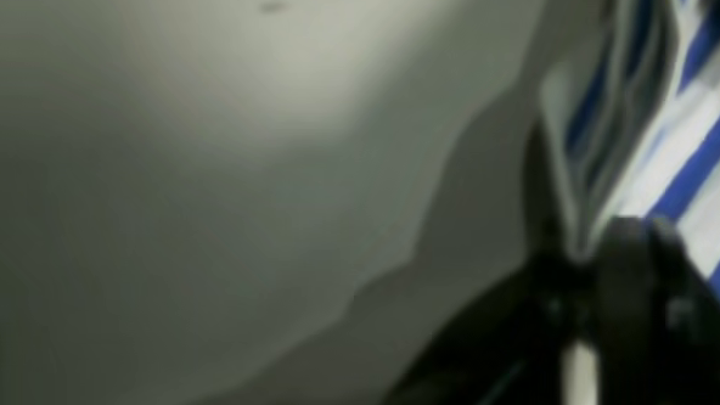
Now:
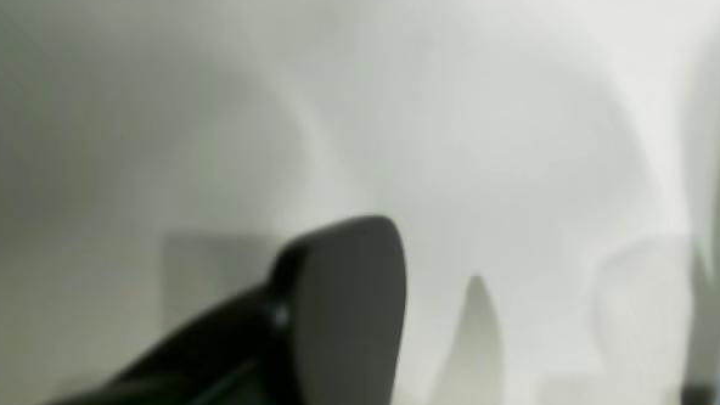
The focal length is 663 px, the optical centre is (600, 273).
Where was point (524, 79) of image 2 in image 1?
out of view
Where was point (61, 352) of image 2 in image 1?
out of view
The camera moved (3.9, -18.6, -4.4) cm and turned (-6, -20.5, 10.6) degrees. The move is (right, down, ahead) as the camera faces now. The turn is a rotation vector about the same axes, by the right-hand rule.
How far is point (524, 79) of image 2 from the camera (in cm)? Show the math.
Match in image 1: out of view, so can't triangulate
Depth by eye ≈ 16.8 cm
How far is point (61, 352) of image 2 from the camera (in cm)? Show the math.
Match in image 1: out of view, so can't triangulate
Depth by eye ≈ 17.4 cm
